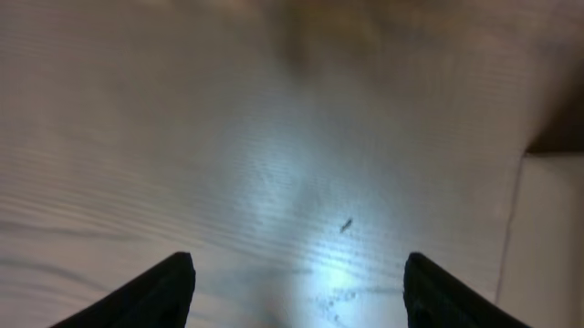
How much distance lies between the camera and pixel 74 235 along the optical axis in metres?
0.25

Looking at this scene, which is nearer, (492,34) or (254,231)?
(492,34)

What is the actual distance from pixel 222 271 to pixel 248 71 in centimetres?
16.4

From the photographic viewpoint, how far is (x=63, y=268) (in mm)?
266

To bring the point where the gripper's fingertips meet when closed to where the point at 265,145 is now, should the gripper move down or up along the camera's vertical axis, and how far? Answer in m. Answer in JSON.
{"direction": "up", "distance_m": 0.047}

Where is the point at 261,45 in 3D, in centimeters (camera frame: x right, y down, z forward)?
(-2.1, -7.7, 18.9)

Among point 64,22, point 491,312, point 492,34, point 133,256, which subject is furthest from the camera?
point 133,256

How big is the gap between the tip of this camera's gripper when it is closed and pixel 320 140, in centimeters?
12.3

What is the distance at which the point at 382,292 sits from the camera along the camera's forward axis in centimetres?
24.1

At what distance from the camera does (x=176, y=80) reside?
0.20 m

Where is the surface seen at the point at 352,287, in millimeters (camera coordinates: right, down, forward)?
(48, 101, 242)

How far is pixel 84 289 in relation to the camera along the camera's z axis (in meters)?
0.27

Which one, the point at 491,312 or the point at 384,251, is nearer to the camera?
the point at 491,312

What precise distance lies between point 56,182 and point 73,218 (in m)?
0.03

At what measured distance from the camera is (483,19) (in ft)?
0.57

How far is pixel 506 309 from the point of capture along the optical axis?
0.23m

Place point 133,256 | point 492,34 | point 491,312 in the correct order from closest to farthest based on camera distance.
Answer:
1. point 491,312
2. point 492,34
3. point 133,256

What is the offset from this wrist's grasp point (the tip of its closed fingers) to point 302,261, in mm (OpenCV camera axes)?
(7, 45, 144)

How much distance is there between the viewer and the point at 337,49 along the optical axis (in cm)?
18.6

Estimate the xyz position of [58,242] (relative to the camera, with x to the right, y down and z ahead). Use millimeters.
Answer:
(-207, 69, 257)

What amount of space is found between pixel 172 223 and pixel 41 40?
158mm

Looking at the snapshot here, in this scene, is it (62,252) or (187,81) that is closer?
(187,81)

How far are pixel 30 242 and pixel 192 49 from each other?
23.1 centimetres

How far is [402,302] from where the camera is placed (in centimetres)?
24.2

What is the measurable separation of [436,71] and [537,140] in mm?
82

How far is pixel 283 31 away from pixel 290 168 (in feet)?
0.30

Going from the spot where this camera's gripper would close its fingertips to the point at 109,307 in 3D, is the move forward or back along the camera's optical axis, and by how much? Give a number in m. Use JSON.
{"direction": "back", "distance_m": 0.035}
